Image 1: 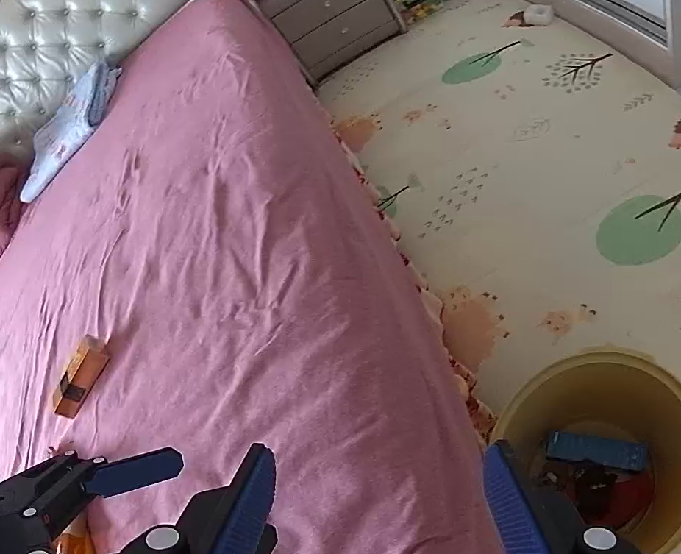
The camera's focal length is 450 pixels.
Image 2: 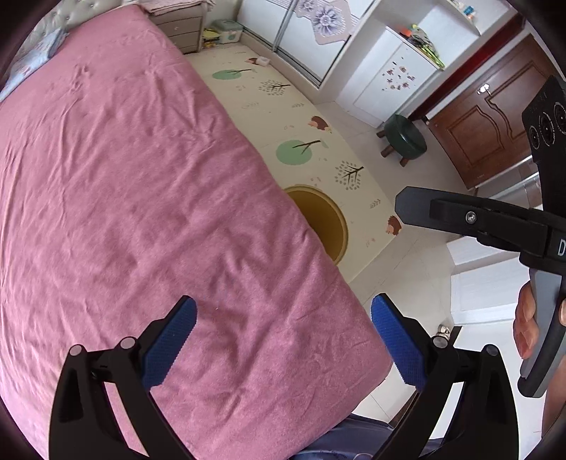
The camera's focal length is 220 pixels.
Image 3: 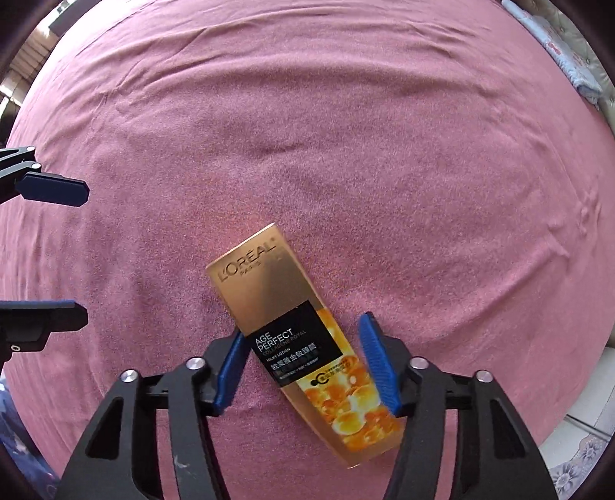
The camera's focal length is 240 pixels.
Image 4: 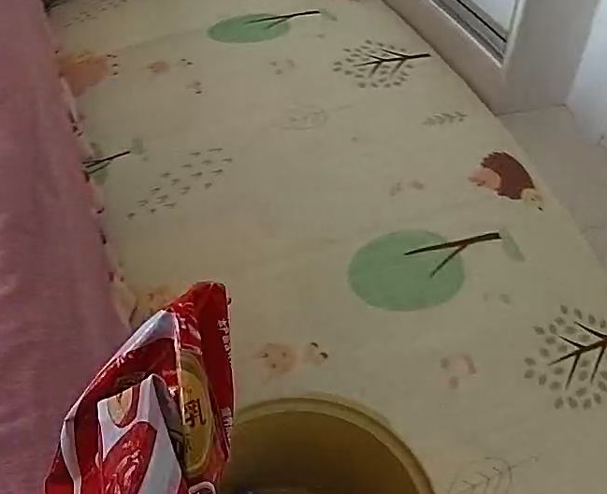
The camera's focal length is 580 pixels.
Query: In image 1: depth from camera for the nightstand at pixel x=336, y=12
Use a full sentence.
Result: The nightstand at pixel x=336, y=12 has a depth from the camera of 144.4 centimetres.
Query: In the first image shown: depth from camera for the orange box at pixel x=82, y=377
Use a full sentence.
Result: The distance between the camera and the orange box at pixel x=82, y=377 comes out to 54.2 centimetres.
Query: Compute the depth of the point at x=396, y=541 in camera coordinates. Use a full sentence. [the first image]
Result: Along the camera's viewing axis, the point at x=396, y=541 is 27.6 centimetres out.
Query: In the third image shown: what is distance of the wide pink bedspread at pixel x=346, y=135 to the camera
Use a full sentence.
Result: Along the camera's viewing axis, the wide pink bedspread at pixel x=346, y=135 is 13.2 centimetres out.
